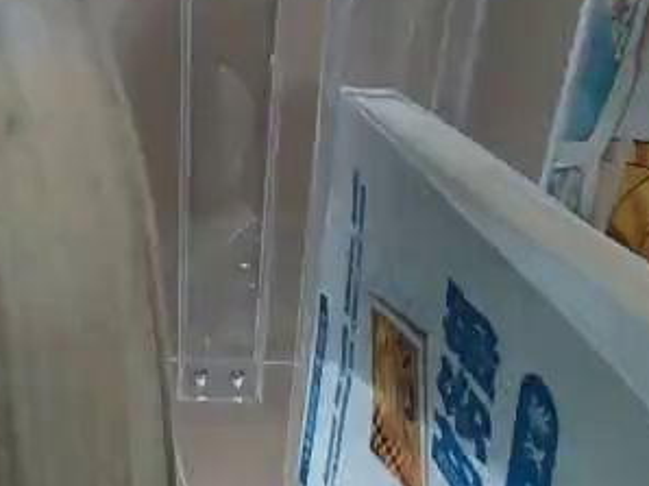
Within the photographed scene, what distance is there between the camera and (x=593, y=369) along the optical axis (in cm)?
15.8

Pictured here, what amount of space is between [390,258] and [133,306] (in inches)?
6.68

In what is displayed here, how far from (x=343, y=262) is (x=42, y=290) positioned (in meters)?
0.218

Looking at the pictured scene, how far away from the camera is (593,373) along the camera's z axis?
158mm

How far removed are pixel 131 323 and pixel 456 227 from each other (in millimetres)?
132

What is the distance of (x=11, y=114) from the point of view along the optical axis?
3.26 inches

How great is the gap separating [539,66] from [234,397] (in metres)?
0.222

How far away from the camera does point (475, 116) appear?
40.2 cm

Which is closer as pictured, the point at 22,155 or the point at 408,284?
the point at 22,155

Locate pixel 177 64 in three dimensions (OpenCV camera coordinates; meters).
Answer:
(-0.065, -0.078, 0.374)

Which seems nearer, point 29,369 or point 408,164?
point 29,369

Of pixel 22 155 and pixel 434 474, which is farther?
pixel 434 474

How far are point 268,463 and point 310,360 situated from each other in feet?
0.525

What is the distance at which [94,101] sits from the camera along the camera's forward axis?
0.088 metres

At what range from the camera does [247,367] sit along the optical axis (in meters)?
0.447

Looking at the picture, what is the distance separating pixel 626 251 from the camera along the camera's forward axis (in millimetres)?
193

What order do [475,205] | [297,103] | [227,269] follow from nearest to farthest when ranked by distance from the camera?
1. [475,205]
2. [297,103]
3. [227,269]

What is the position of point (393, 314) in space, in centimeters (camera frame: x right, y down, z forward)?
(2.0, 2.2, 25.8)

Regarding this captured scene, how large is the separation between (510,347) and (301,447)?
0.617 feet

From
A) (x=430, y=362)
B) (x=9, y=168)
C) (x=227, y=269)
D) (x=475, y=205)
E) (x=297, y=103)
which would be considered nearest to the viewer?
(x=9, y=168)

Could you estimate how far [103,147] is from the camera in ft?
0.288

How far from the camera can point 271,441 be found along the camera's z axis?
1.547 ft

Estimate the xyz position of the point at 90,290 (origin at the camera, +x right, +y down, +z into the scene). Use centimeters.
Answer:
(-2.4, 0.5, 8.6)
